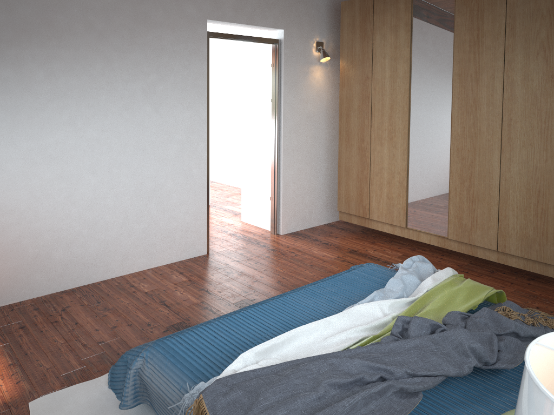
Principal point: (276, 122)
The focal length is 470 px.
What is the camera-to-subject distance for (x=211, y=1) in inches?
171

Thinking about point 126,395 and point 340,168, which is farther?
point 340,168

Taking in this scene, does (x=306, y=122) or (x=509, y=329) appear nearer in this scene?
(x=509, y=329)

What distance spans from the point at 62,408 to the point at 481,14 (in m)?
3.94

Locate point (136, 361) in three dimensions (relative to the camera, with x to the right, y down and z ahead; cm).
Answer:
(-66, 113, 222)

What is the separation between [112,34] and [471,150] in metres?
3.14

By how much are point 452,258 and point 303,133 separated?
6.35 feet

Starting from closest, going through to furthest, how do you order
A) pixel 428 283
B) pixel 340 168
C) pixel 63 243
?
pixel 428 283
pixel 63 243
pixel 340 168

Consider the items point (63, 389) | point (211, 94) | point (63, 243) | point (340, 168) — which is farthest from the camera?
point (211, 94)

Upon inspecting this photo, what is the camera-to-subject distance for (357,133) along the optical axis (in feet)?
16.4

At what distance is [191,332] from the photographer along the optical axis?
2390 mm

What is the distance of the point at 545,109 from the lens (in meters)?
3.61

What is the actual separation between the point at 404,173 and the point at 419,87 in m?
0.84

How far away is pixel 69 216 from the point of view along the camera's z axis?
11.8 ft

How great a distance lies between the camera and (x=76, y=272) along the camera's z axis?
12.0 feet

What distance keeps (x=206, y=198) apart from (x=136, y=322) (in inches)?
57.7

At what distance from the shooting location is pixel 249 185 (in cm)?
547

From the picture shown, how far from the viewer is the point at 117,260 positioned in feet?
12.7

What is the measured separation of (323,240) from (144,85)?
7.89ft

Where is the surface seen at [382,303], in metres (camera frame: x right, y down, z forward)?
(0.56, 0.98, 2.53)

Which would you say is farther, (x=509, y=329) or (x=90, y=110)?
(x=90, y=110)

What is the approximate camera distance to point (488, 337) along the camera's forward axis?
2084 millimetres

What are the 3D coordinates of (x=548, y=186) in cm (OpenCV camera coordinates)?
(208, 50, 361)
